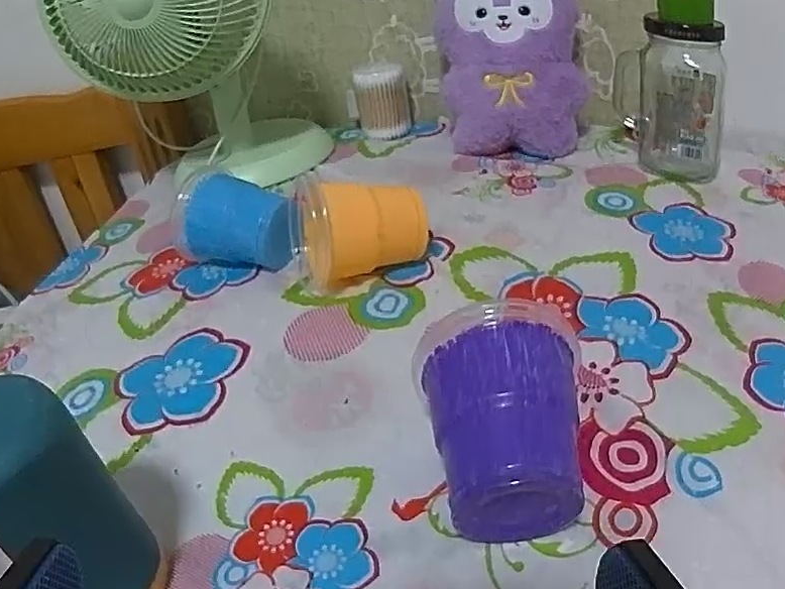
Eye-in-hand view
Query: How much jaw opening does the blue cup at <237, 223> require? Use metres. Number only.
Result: 0.086
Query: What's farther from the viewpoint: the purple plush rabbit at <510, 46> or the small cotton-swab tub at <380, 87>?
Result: small cotton-swab tub
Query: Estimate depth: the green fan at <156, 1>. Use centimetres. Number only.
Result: 42.7
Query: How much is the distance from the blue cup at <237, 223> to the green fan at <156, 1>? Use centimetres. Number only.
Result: 21.1
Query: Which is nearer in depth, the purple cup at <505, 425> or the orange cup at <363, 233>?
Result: purple cup
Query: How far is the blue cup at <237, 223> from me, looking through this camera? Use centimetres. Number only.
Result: 42.6
